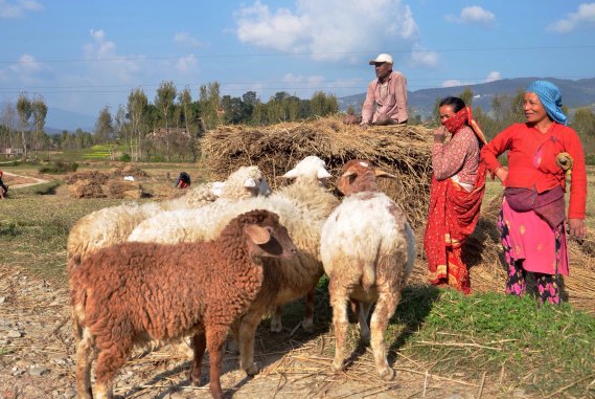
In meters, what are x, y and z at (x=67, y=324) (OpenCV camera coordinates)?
(-2.72, 1.47, 6.28)

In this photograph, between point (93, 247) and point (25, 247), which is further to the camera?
point (25, 247)

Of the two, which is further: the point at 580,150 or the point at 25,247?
the point at 25,247

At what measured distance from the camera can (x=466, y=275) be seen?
6.66 metres

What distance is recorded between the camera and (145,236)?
207 inches

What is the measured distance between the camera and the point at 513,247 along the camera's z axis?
18.3 ft

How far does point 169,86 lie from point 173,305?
59.9 m

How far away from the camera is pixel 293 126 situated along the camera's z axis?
8.50 meters

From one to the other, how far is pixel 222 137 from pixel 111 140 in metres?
73.2

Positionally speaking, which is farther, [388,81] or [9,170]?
[9,170]

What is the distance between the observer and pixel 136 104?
2496 inches

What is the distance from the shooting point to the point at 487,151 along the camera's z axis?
5.71m

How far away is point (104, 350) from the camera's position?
12.8ft

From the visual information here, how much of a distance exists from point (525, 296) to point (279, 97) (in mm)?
57125

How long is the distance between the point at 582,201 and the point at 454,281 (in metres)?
1.92

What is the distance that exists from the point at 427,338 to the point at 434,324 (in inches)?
9.5

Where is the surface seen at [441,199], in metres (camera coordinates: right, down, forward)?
(1.75, 0.00, 6.39)

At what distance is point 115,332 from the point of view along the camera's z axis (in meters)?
3.91

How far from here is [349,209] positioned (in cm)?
489

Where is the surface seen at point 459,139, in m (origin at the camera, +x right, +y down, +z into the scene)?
(1.91, -0.70, 6.22)

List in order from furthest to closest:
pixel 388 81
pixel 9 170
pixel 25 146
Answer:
pixel 25 146 → pixel 9 170 → pixel 388 81

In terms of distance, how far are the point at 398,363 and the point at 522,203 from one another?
80.5 inches

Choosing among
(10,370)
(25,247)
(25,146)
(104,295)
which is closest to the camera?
(104,295)
